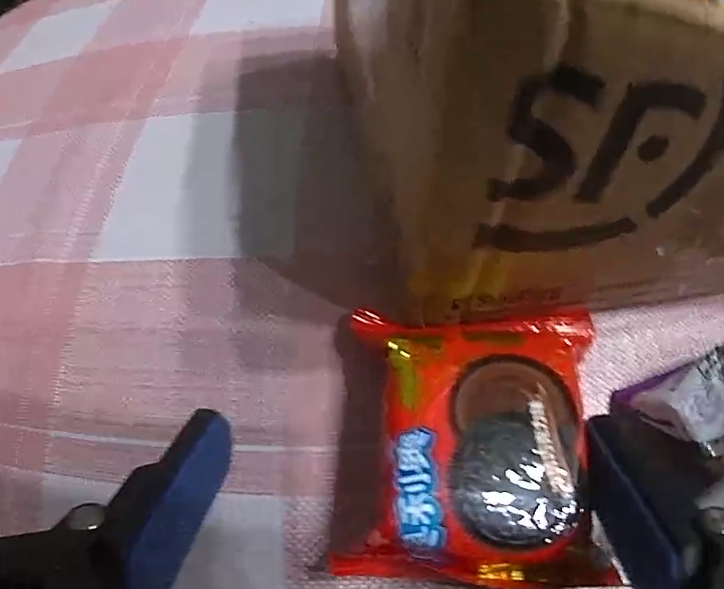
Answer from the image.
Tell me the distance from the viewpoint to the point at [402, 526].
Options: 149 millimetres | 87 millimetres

87 millimetres

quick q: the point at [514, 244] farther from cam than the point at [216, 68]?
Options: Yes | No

No

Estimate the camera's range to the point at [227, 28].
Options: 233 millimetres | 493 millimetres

233 millimetres

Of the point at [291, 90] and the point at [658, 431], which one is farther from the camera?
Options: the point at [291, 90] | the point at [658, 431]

the point at [291, 90]

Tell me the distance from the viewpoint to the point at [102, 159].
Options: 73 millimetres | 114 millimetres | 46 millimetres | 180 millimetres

180 millimetres

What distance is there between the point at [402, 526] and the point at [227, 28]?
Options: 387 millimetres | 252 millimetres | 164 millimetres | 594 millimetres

252 millimetres

